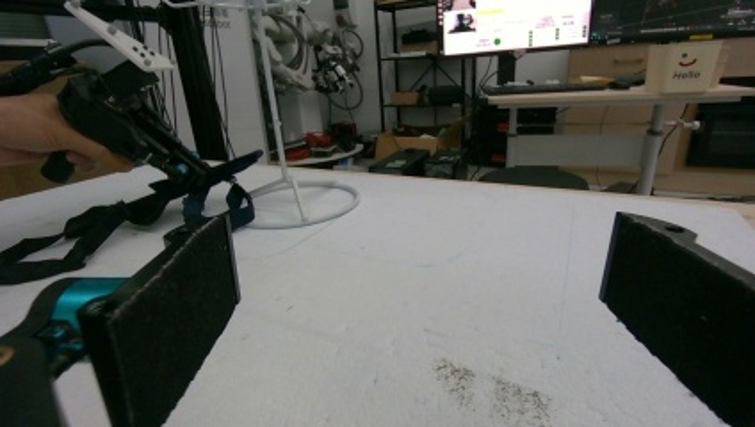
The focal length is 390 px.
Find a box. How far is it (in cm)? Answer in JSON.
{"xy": [682, 64], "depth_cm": 115.8}
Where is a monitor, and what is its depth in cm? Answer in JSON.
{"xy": [487, 27], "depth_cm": 160.8}
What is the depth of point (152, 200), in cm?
38.2
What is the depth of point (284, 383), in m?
0.180
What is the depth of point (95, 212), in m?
0.382
